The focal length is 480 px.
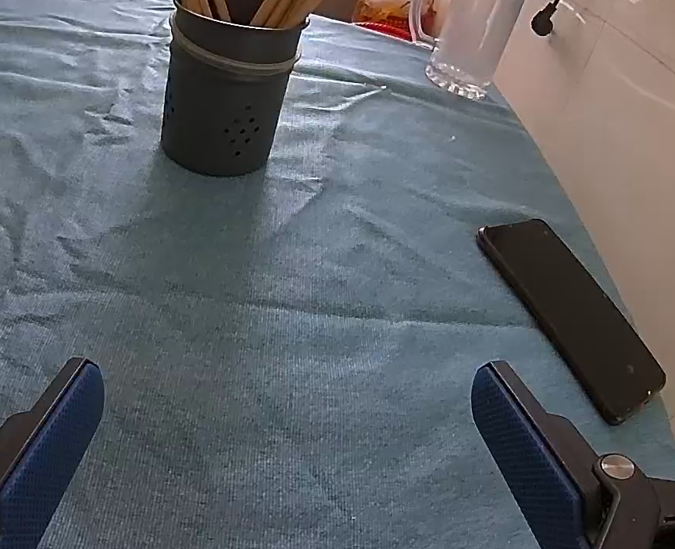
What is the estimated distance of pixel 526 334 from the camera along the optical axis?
0.900 feet

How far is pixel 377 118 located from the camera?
0.410 metres

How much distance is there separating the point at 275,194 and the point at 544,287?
0.611 ft

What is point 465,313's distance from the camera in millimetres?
272

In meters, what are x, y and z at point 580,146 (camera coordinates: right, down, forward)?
(0.340, -0.167, 0.588)

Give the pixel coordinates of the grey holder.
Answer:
(230,91)

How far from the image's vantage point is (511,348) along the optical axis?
0.262 metres

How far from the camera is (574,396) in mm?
251

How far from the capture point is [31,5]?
402 millimetres

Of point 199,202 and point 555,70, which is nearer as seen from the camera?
point 199,202

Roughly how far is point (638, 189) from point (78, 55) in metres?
0.607

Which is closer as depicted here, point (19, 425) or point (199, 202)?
point (19, 425)

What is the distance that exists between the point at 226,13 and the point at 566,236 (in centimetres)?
31.3

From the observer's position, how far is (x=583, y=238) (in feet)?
1.241

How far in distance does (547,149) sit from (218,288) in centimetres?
60.9

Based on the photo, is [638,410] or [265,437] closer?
[265,437]

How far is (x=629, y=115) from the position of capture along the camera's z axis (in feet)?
1.618

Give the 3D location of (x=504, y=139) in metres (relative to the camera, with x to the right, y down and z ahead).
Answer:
(0.177, -0.136, 0.467)
